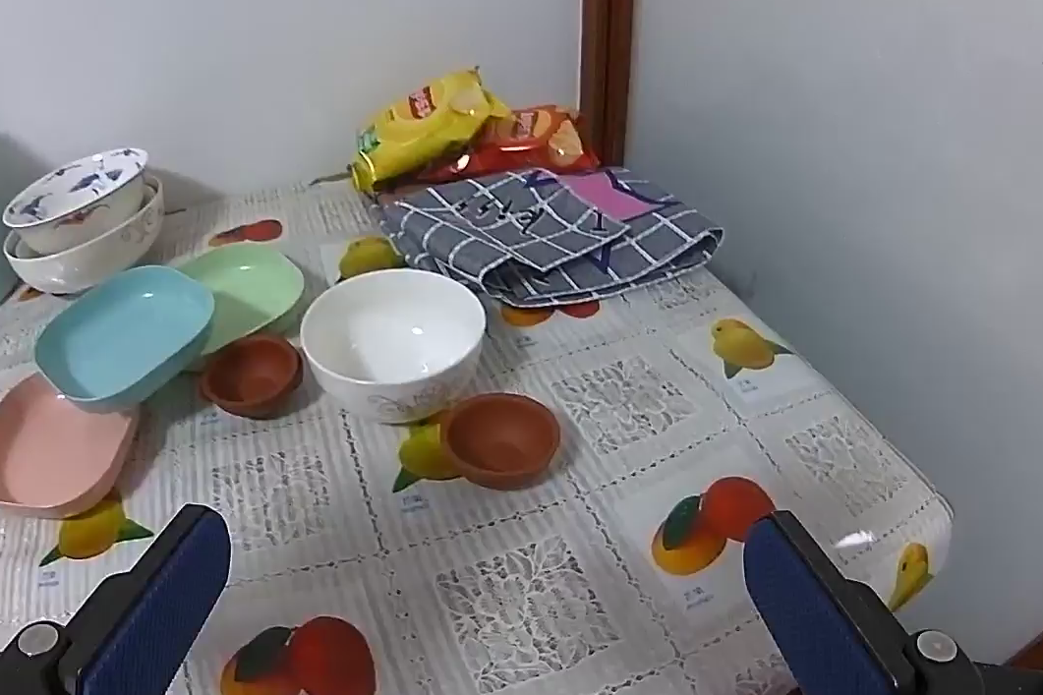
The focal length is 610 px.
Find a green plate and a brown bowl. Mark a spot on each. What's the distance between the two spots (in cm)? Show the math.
Green plate: pixel (255, 283), depth ≈ 52.3 cm
Brown bowl: pixel (500, 438), depth ≈ 37.4 cm
Difference across the image ≈ 24.8 cm
Depth difference = 52.3 - 37.4 = 14.9 cm
Straight-line distance = √(difference across the image² + depth difference²) = √(24.8² + 14.9²) = 28.9 cm
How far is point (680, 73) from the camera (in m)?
0.668
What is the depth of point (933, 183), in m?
0.385
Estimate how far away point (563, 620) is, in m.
0.289
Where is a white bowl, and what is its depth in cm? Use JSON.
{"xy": [390, 345], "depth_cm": 44.2}
